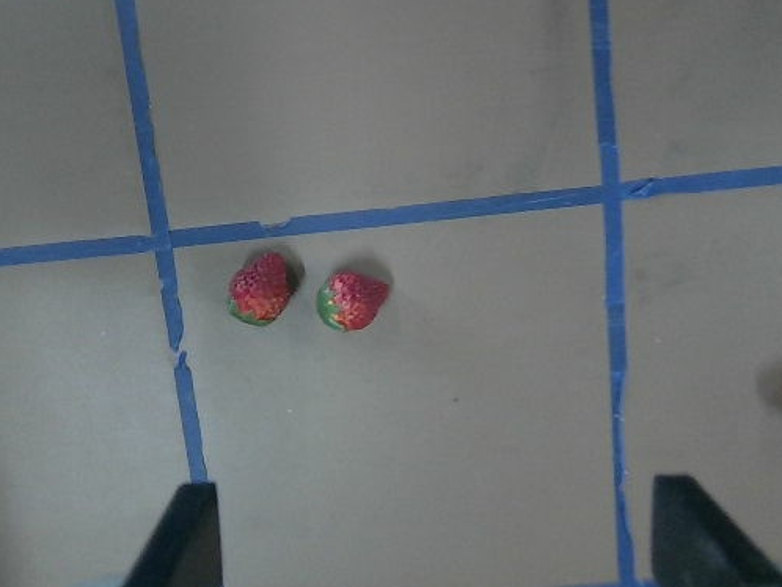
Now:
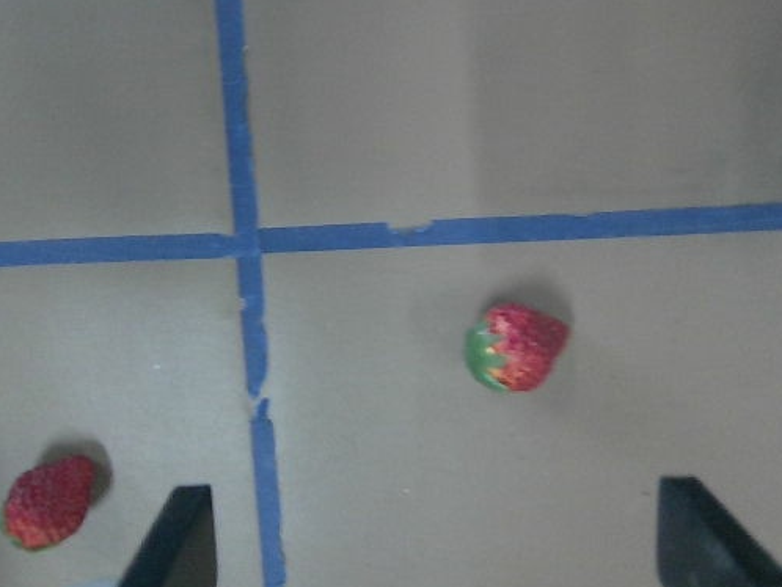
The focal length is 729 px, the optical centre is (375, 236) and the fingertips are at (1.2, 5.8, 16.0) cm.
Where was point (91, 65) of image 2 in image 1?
[41, 122]
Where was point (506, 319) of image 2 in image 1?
[340, 280]
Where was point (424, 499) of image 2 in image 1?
[302, 415]
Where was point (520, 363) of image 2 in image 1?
[350, 309]
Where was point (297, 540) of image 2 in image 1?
[214, 454]
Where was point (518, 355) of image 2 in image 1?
[348, 304]
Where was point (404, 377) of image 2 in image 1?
[279, 328]
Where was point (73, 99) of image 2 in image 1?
[29, 146]
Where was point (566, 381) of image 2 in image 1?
[392, 323]
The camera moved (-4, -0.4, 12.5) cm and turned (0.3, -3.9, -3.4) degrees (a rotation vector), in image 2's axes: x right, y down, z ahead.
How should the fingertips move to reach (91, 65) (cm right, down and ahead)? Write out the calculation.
In image 1: (41, 122)
Lens distortion: small
Without the rotation = (41, 122) rotated by (-0.3, 3.9, 3.4) degrees = (106, 111)
Shift in y = 111 - 65 = 46 px
Pixels from centre = 111 - 236 = -125 px
Depth = (focal length * move down - pixels from centre * move ahead) / shift = (729 * (-0.4) - (-125) * 12.5) / 46 = (-291.6 - (-1562.5)) / 46 = 1270.9 / 46 = 27.6 cm
Right of the camera = (x - centre x) * depth / focal length = (91 - 375) * 27.6 / 729 = -10.8 cm
Down from the camera = (y - centre y) * depth / focal length = (65 - 236) * 27.6 / 729 = -6.5 cm
Offset = (right, down, depth) - fingertips = (-10.8, -6.5, 27.6) - (1.2, 5.8, 16.0) = (-12.0, -12.3, 11.6) cm
Would closing now pinch that exact spot? no
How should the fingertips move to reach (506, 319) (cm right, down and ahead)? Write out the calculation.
In image 1: (340, 280)
Lens distortion: small
Without the rotation = (340, 280) rotated by (-0.3, 3.9, 3.4) degrees = (387, 283)
Shift in x = 387 - 506 = -119 px
Pixels from centre = 387 - 375 = 12 px
Depth = (focal length * move right - pixels from centre * move ahead) / shift = (729 * (-4) - 12 * 12.5) / (-119) = (-2916 - 150) / (-119) = -3066 / (-119) = 25.8 cm
Right of the camera = (x - centre x) * depth / focal length = (506 - 375) * 25.8 / 729 = 4.6 cm
Down from the camera = (y - centre y) * depth / focal length = (319 - 236) * 25.8 / 729 = 2.9 cm
Offset = (right, down, depth) - fingertips = (4.6, 2.9, 25.8) - (1.2, 5.8, 16.0) = (3.4, -2.9, 9.8) cm
Would closing now pinch that exact spot? no
